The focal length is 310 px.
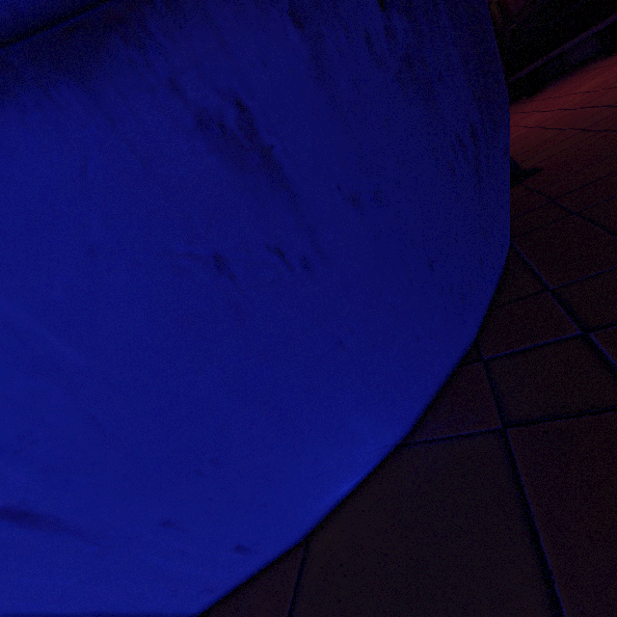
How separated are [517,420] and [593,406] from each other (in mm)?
256

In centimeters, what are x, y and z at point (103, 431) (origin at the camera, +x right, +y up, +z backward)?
(-49, -29, -74)

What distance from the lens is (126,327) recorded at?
714 millimetres

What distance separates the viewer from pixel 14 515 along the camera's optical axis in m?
0.75

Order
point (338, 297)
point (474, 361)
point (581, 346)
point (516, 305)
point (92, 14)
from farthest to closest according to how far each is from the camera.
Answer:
1. point (516, 305)
2. point (474, 361)
3. point (581, 346)
4. point (338, 297)
5. point (92, 14)

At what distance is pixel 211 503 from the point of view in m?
0.97

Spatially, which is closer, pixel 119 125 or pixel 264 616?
pixel 119 125

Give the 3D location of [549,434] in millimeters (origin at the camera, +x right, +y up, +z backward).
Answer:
(907, -474, -1163)

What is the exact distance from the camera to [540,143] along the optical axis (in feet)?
13.9

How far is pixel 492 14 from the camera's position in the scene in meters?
8.59

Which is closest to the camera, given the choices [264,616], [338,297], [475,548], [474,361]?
[338,297]

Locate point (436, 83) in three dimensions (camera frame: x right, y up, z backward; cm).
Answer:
(44, 78, -107)

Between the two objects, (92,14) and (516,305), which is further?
(516,305)

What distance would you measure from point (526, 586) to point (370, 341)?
0.81 metres

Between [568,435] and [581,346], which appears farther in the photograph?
[581,346]

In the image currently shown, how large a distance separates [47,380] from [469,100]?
167cm

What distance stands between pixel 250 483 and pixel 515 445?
3.32ft

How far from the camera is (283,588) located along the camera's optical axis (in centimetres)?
125

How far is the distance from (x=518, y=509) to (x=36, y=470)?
55.2 inches

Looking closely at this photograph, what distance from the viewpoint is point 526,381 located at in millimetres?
1396

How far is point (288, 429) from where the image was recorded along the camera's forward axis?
3.36ft

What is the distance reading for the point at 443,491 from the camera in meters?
1.21

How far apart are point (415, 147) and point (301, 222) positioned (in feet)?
1.74
